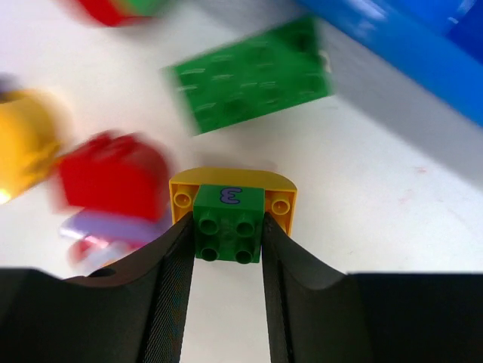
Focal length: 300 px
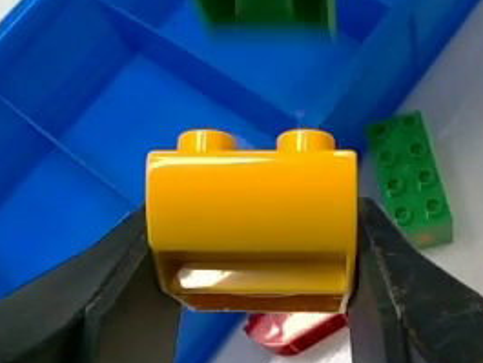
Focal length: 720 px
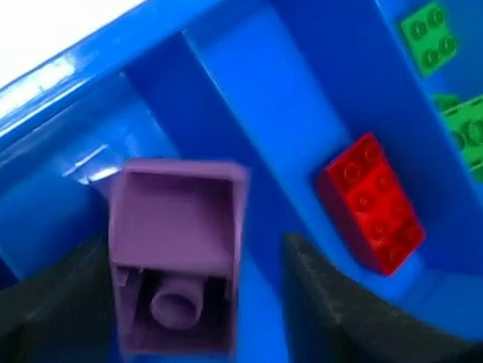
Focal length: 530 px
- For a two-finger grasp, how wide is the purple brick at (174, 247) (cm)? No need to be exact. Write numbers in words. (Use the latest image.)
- Three centimetres.
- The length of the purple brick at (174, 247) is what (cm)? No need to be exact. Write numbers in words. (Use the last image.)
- Five centimetres.
